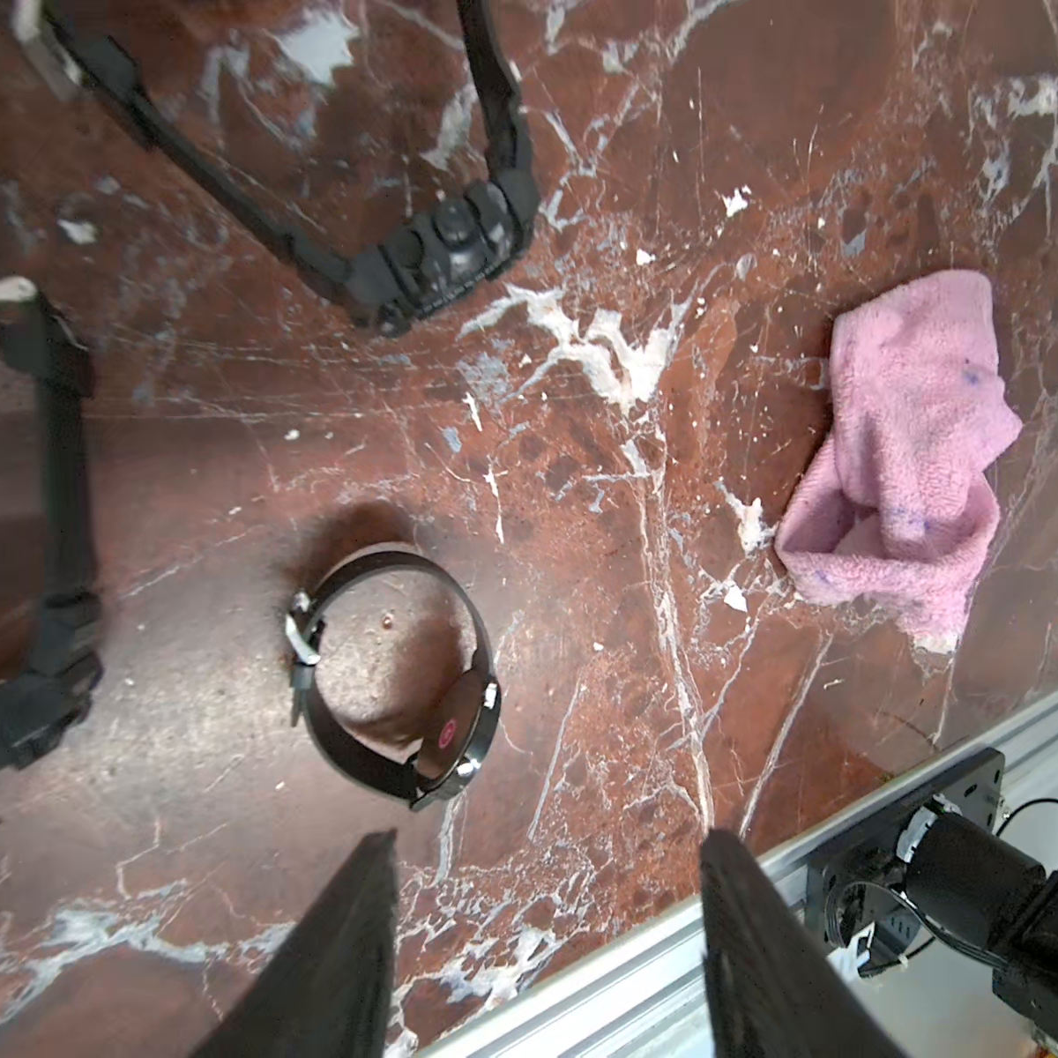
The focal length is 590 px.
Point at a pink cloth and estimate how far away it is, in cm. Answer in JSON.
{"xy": [892, 516], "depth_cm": 26.4}
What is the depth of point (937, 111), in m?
0.29
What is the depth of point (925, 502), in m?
0.27
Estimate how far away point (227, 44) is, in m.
0.15
